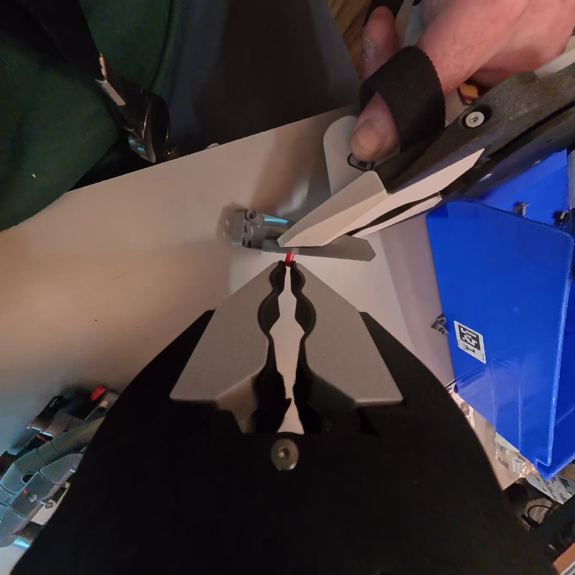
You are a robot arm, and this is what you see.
distance from the blue bin near (504,311) to the grey lego assembly near (264,224) ... 18.0 centimeters
the point at (372,217) / the pale smooth table near (140,249) distance ... 13.8 centimeters
depth reading for the blue bin near (504,311) ... 17.3 centimeters
